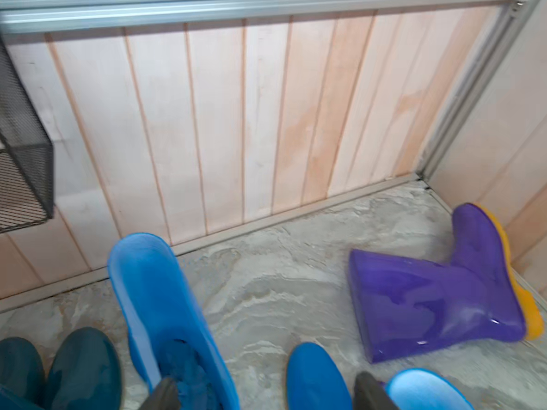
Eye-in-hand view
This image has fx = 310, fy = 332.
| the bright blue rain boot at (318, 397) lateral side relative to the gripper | right |
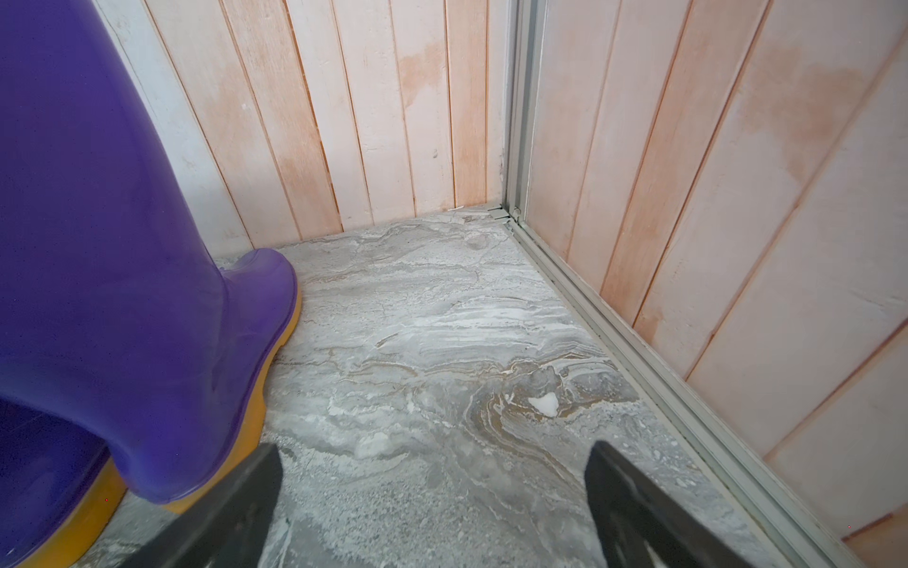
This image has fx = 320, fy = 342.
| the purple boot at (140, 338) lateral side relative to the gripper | left |
